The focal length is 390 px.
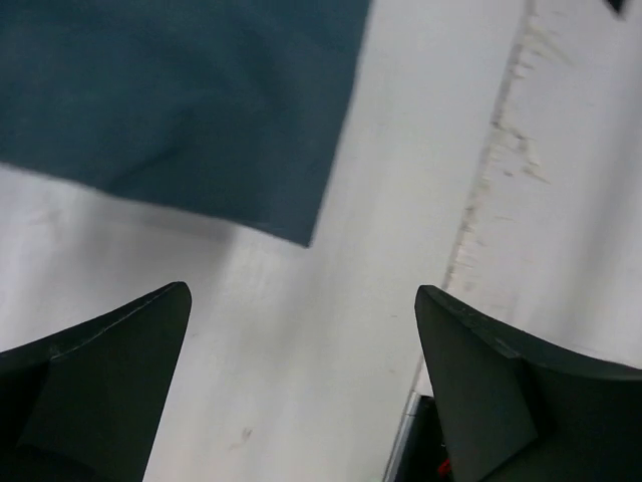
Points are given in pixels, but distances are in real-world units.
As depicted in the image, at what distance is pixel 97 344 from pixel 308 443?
0.827ft

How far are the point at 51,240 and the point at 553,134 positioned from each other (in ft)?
1.421

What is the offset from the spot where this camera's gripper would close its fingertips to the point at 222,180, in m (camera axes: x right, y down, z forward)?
(-0.052, -0.057, 0.088)

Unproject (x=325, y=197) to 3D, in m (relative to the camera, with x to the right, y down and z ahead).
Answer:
(0.006, -0.036, 0.280)

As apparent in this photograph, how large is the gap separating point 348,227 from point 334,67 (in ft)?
0.365

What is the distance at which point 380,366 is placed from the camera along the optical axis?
12.75 inches

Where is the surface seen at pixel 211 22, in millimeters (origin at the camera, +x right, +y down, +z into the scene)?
(-59, -126, 218)

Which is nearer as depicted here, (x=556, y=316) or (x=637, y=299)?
(x=556, y=316)

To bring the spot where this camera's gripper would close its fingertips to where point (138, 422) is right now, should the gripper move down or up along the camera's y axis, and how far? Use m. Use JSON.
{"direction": "down", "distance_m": 0.032}

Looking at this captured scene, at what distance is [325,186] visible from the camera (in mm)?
279

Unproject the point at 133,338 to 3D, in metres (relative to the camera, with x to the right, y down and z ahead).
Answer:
(-0.050, 0.025, 0.106)

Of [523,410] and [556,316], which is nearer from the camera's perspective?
[523,410]

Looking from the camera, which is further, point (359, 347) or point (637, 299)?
point (637, 299)

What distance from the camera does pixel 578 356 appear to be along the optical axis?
0.252 feet

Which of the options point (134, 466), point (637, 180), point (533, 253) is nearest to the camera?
point (134, 466)

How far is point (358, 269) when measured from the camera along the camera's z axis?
0.989ft

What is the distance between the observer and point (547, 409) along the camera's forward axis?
0.066 meters

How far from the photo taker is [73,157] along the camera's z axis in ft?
0.666

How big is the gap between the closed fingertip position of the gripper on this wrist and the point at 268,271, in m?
0.122

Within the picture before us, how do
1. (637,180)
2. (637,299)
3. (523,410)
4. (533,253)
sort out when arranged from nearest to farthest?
1. (523,410)
2. (533,253)
3. (637,180)
4. (637,299)

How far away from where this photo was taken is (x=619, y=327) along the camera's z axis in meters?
0.501

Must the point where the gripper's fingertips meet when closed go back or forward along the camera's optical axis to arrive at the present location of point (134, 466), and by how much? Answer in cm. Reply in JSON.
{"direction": "back", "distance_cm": 4.3}

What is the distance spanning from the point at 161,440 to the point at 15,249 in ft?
0.470

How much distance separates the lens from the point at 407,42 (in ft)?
0.972

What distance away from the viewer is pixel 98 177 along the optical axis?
0.692ft

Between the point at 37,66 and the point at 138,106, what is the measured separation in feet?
0.148

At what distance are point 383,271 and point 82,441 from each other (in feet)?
0.828
